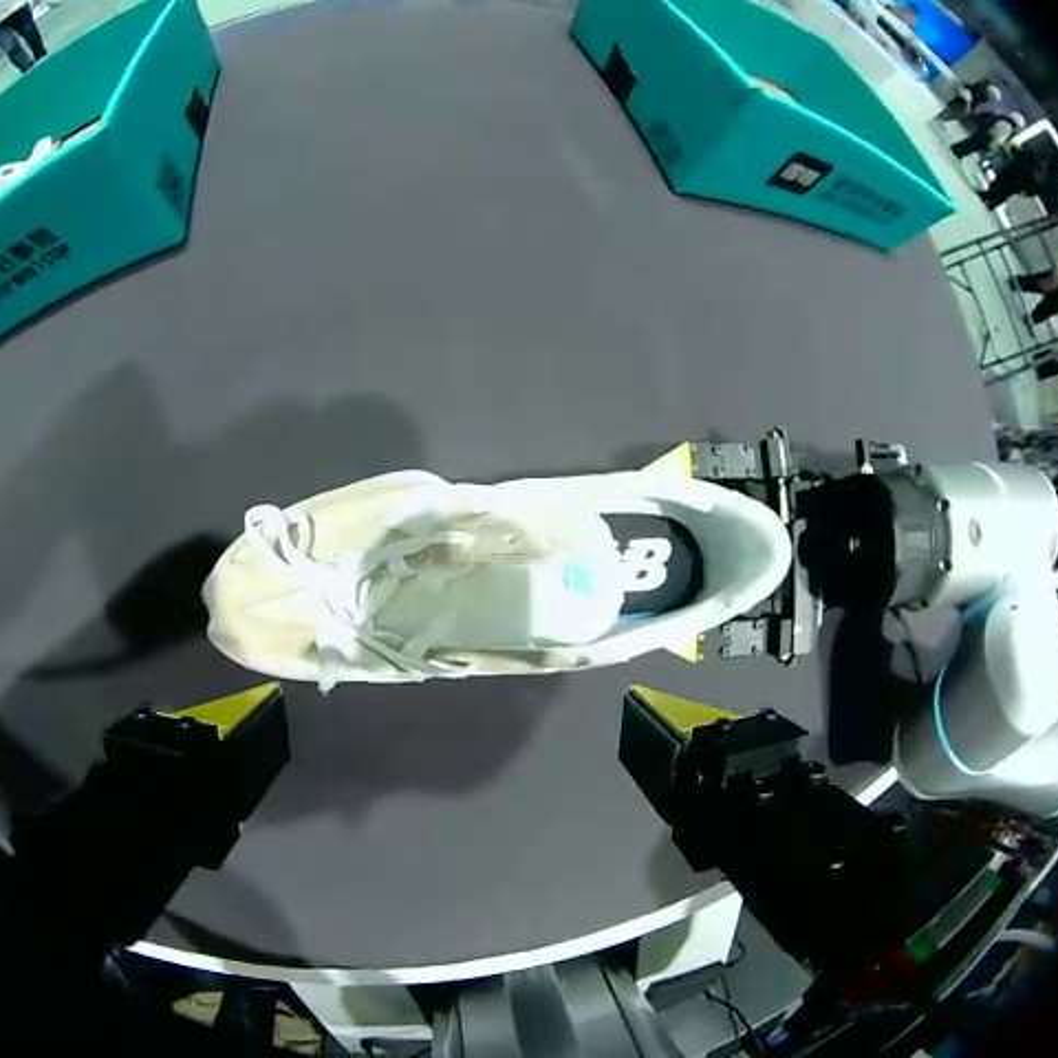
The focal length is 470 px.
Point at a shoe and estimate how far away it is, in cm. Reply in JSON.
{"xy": [395, 578], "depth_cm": 18.8}
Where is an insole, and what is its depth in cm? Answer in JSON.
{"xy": [660, 556], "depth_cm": 23.9}
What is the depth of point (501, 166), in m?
0.281
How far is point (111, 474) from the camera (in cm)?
24.9
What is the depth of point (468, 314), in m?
0.276
